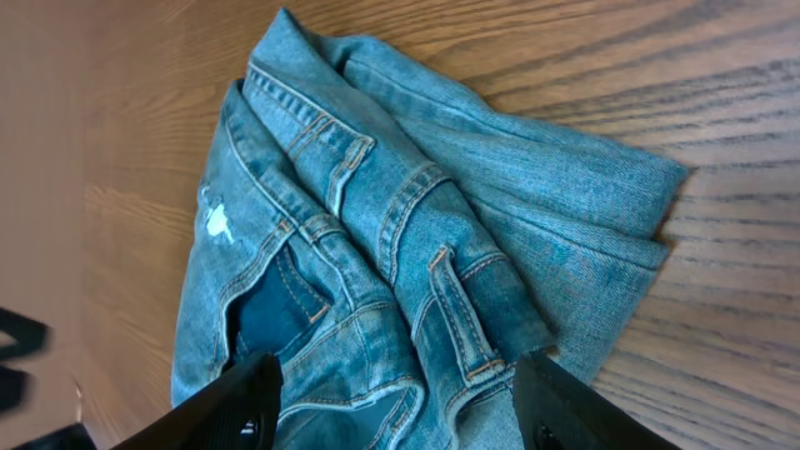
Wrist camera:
From the wrist camera view, is the pocket near 276,313 on the gripper's left side? Write 1 for yes and 0 for no. 1
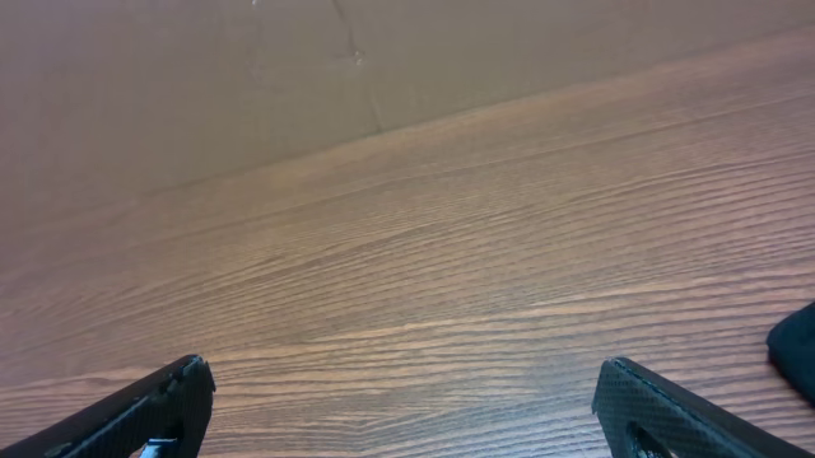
From the wrist camera view, is the black garment near 791,339 on the gripper's left side? Write 1 for yes and 0 for no. 0
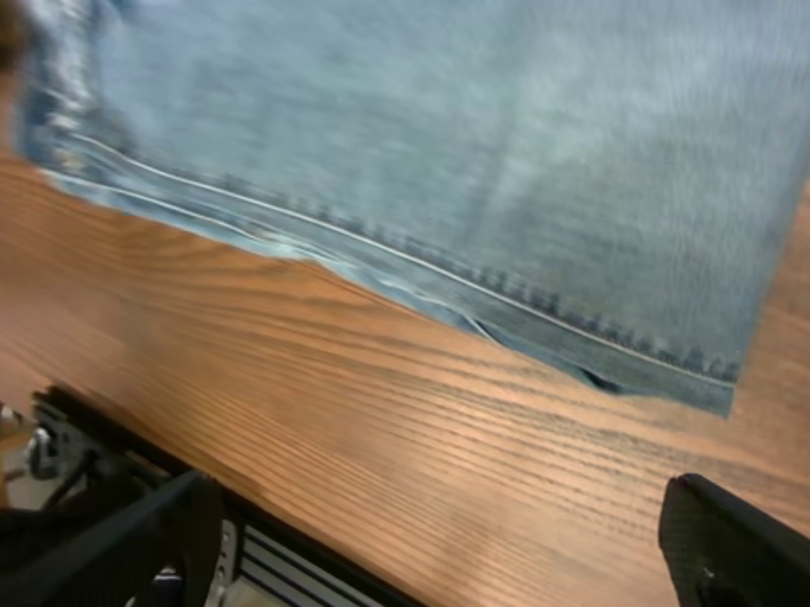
From the wrist camera view, is the jeans near 530,159 on the gripper's left side? Write 1 for yes and 0 for no. 0
